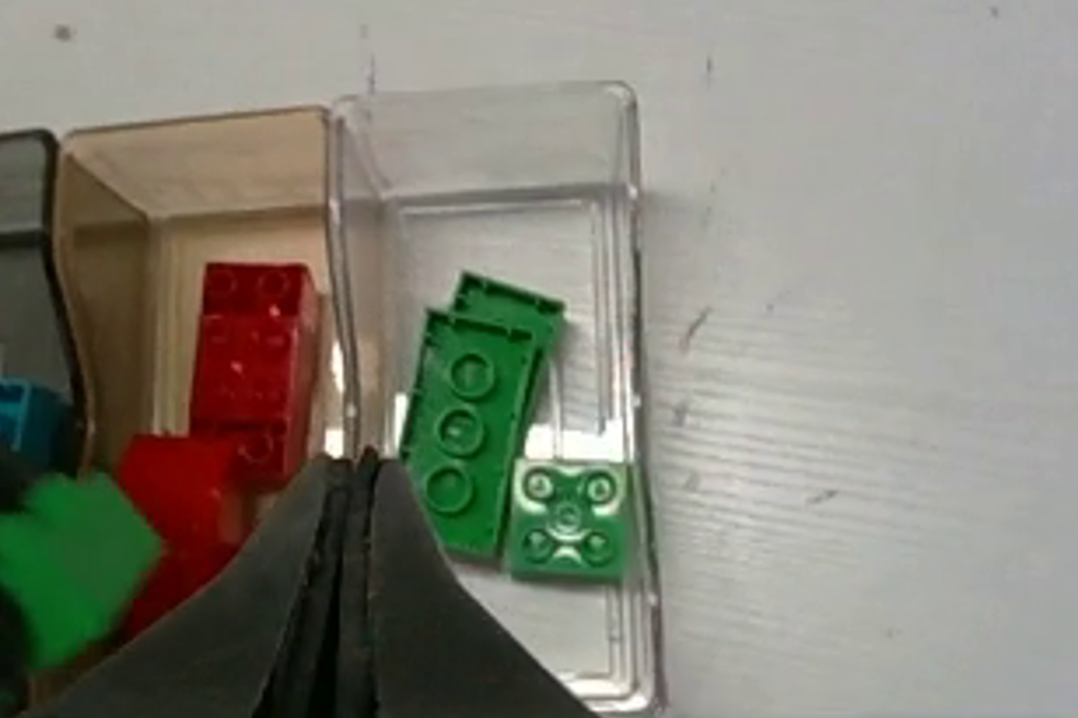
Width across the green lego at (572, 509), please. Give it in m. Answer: 0.032
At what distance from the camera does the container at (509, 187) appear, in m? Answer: 0.417
